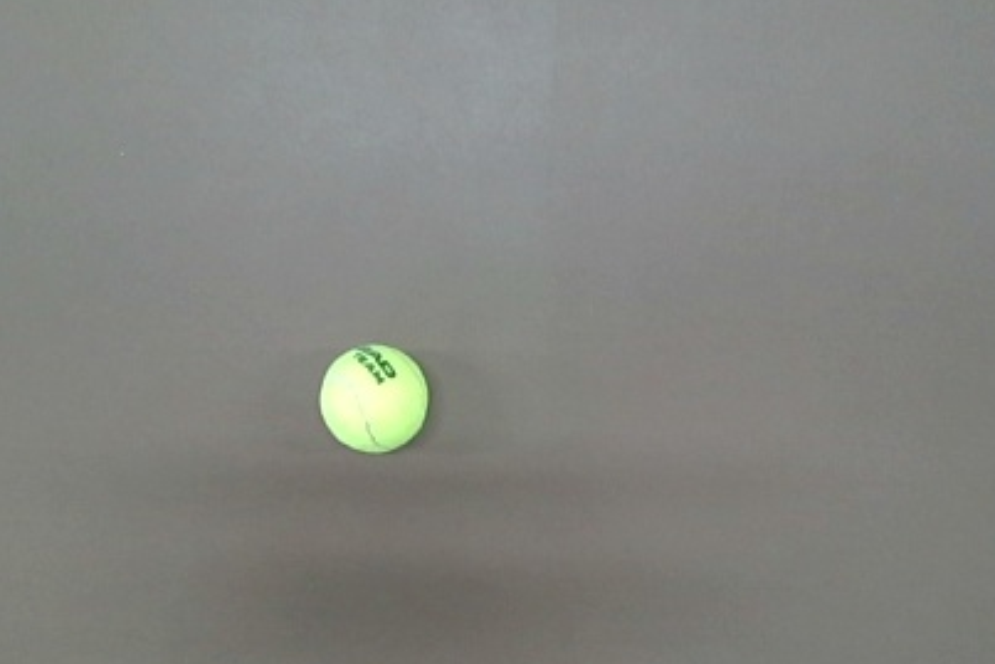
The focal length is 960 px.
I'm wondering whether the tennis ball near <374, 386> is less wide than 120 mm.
Yes.
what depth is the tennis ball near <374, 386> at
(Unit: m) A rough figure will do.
0.56 m.
